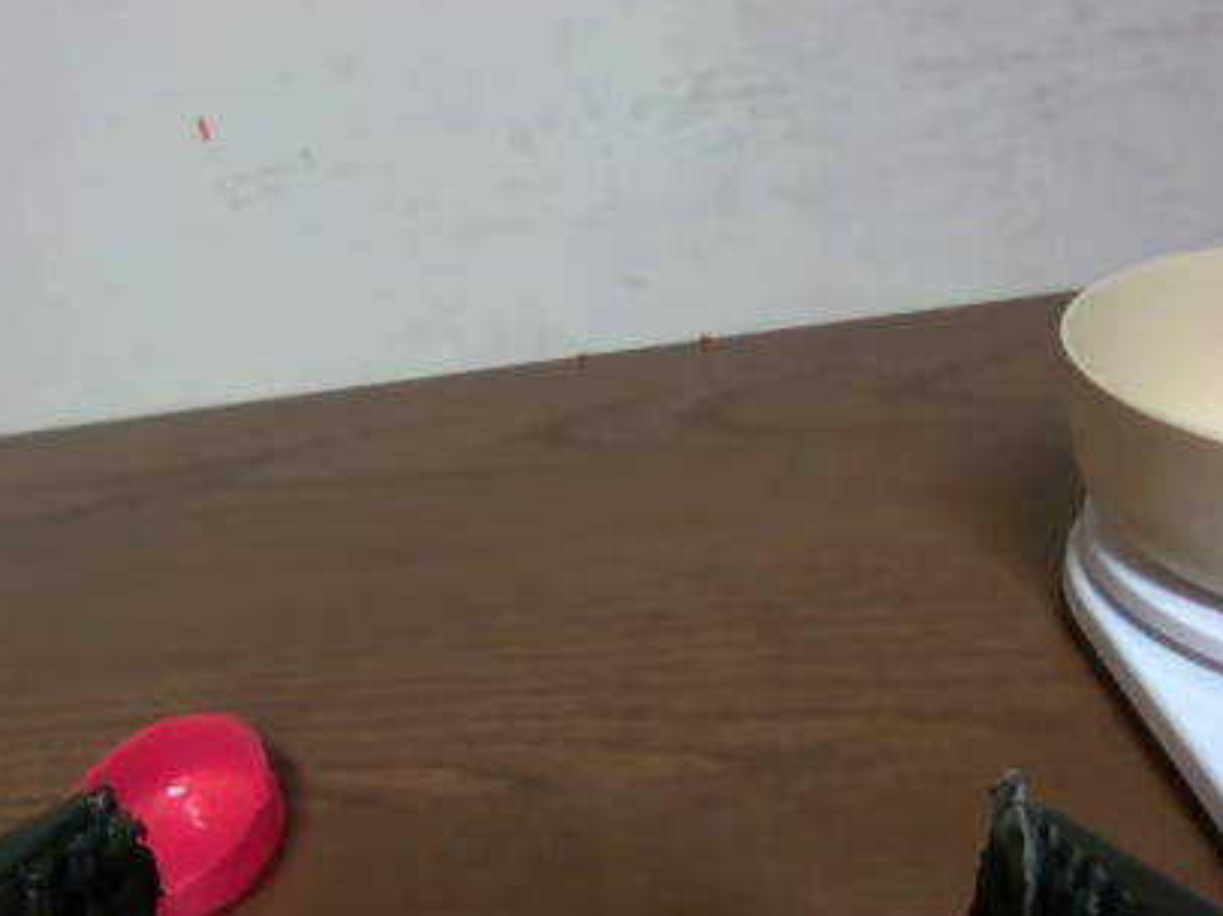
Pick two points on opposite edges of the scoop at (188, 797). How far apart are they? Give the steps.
True size ≈ 6.2 cm
Opposite edges: (151, 724), (239, 896)
Size in pixels = √((239 − 151)² + (896 − 724)²) = 193 px
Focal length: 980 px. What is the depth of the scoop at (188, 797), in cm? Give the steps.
Distance = focal length × true size ÷ size in pixels = 980 × 6.2 ÷ 193 = 31.5 cm
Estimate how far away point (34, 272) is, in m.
0.577
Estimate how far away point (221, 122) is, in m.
0.536
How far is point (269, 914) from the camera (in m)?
0.288
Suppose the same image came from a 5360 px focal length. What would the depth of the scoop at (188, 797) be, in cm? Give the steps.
Distance = focal length × true size ÷ size in pixels = 5360 × 6.2 ÷ 193 = 172.2 cm
